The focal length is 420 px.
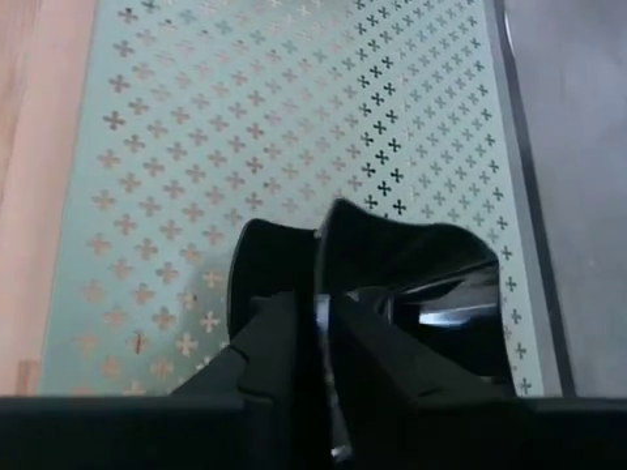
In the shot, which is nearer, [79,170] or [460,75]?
[79,170]

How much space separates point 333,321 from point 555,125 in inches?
93.13

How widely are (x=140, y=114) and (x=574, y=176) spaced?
2289 millimetres

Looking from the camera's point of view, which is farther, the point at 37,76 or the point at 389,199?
the point at 37,76

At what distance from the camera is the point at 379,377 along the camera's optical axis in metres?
0.070

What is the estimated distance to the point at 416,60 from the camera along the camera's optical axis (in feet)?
0.785

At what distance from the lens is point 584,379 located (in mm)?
1723

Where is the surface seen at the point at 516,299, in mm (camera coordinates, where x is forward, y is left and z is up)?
(222, -101, -33)

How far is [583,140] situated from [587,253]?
0.597 metres

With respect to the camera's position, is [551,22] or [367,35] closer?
[367,35]

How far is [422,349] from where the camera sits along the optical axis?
7.5 cm

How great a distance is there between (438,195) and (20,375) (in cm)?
25.2

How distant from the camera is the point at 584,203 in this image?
2038 mm

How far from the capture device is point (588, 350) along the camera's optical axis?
177.9 cm

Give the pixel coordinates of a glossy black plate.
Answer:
(429, 280)

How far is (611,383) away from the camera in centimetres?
179.1

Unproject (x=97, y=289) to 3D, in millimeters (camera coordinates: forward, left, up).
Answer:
(135, 73, -18)

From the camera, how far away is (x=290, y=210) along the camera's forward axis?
0.583ft
